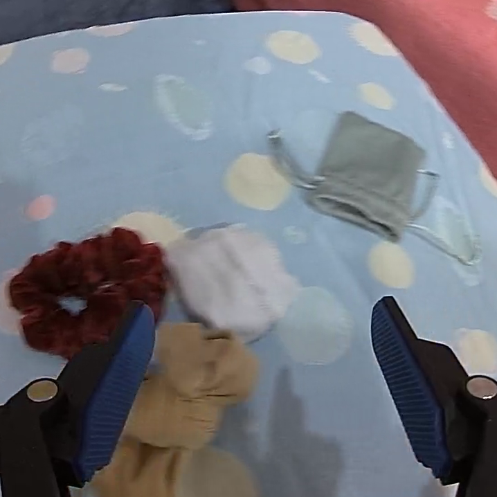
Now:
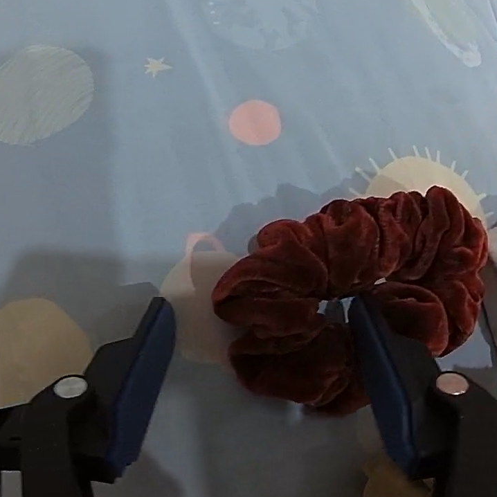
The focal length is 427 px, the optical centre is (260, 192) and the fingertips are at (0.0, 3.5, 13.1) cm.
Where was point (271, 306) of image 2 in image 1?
[26, 296]
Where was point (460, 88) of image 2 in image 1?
[186, 158]
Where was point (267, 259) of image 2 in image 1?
[24, 275]
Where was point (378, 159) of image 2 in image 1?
[112, 217]
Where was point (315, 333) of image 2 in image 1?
[54, 313]
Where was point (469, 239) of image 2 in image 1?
[138, 256]
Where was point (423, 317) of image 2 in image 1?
[113, 301]
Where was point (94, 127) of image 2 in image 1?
out of view
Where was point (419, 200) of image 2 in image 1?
[107, 237]
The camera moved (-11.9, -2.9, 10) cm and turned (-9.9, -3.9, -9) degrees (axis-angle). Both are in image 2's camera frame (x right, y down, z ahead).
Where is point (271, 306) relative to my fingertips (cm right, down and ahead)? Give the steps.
Match in image 1: (26, 296)
Lens distortion: too large to triangulate
Estimated depth: about 10.9 cm
Right of the camera = (x - centre x) * depth / focal length = (271 - 260) * 10.9 / 427 = 0.3 cm
Down from the camera = (y - centre y) * depth / focal length = (306 - 192) * 10.9 / 427 = 2.9 cm
Offset = (right, down, depth) - fingertips = (0.3, 2.9, 10.9) - (0.0, 3.5, 13.1) = (0.3, -0.6, -2.2) cm
Between the fingers? maybe
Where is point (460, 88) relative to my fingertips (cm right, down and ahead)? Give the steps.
Match in image 1: (186, 158)
Lens distortion: too large to triangulate
Estimated depth: about 18.4 cm
Right of the camera: about 9.6 cm
Down from the camera: about -5.0 cm
Offset = (right, down, depth) - fingertips = (9.6, -5.0, 18.4) - (0.0, 3.5, 13.1) = (9.6, -8.5, 5.3) cm
Between the fingers? no
